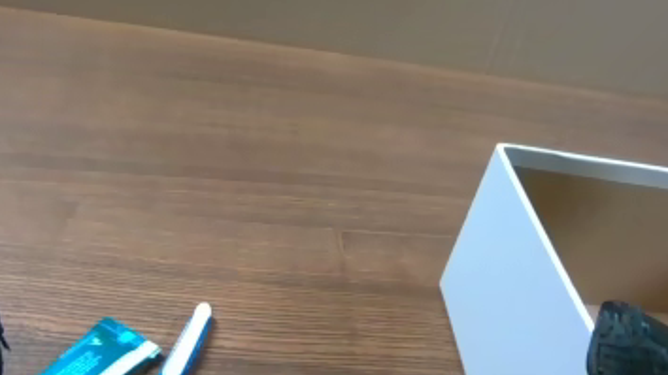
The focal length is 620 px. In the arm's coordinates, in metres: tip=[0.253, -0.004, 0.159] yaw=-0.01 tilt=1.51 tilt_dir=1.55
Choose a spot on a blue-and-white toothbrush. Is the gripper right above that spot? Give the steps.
Blue-and-white toothbrush: pixel (182, 357)
Where the gripper would land: below the image
Gap right in the image ≈ -0.023 m
Gap up in the image ≈ 0.119 m
Image right, in the arm's axes = (cos(yaw), sin(yaw)) = (cos(-0.01), sin(-0.01)) = (1.000, -0.010)
Image up, in the arm's axes = (-sin(yaw), cos(yaw)) = (0.010, 1.000)
Move = gap right × image right + gap up × image up = -0.023 × (1.000, -0.010) + 0.119 × (0.010, 1.000) = (-0.022, 0.119) m
New position = tip + move = (0.253, -0.004) + (-0.022, 0.119) = (0.231, 0.115) m
Length of the move = √((-0.022)² + 0.119²) = 0.121 m
Lined up (within 0.02 m)? 0.121 ≥ 0.02, so no
